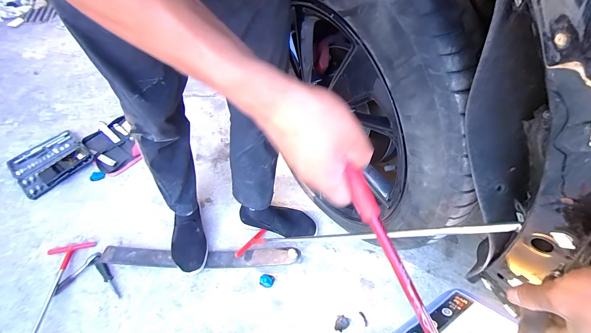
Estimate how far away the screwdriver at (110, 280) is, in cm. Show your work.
Edges: (99, 262), (121, 298)
Actual size across the view ≈ 12.2 cm
Apparent size = √((121 - 99)² + (298 - 262)²) = 42 px
Focal length ≈ 250 px
Distance = focal length × actual size / apparent size = 250 × 12.2 / 42 = 72.6 cm
